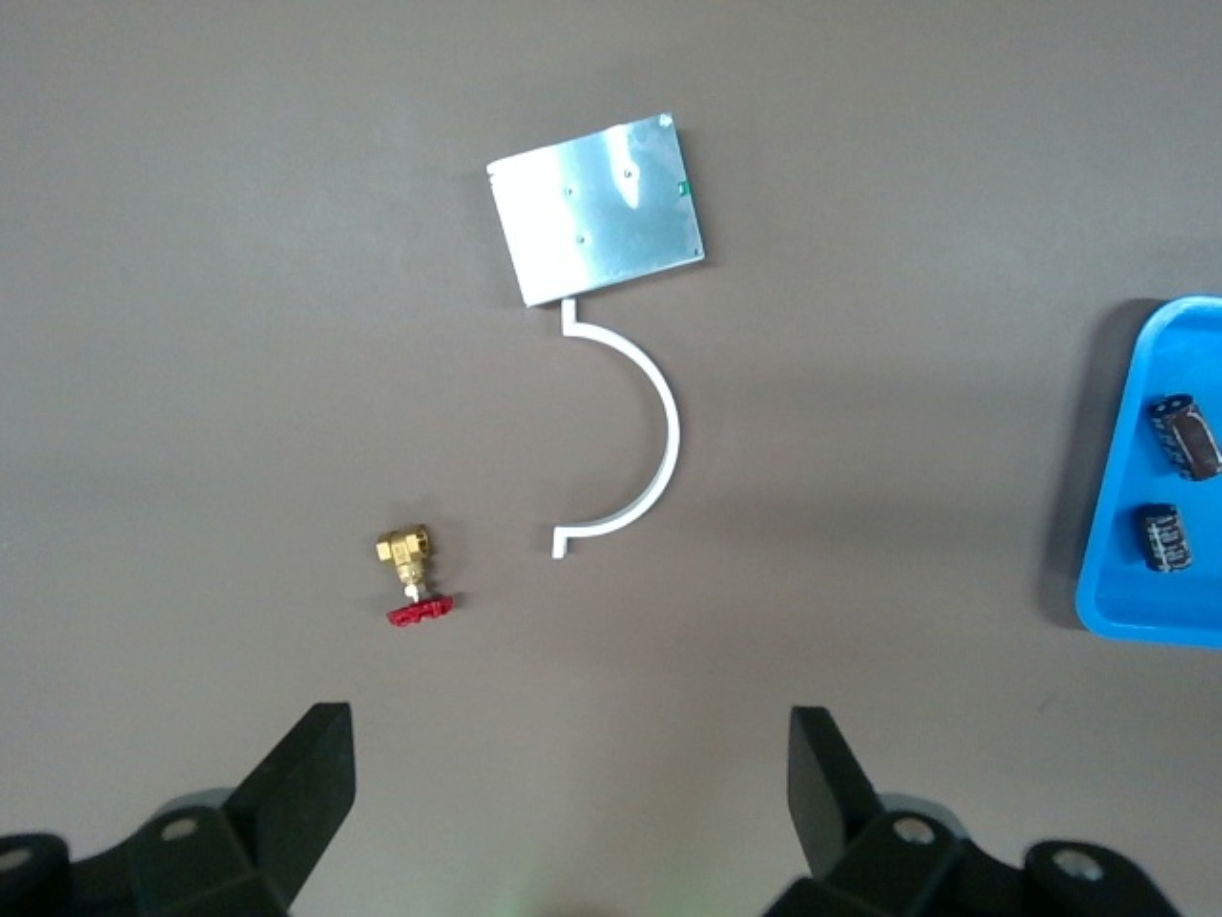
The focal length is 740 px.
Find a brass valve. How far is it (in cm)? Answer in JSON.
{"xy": [409, 574], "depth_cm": 58.7}
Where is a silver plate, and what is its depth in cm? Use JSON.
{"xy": [598, 207], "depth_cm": 50.8}
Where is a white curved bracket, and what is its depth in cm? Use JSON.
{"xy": [673, 428], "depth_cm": 55.5}
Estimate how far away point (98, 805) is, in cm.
66.8
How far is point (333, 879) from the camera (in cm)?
68.0
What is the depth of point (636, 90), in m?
0.53
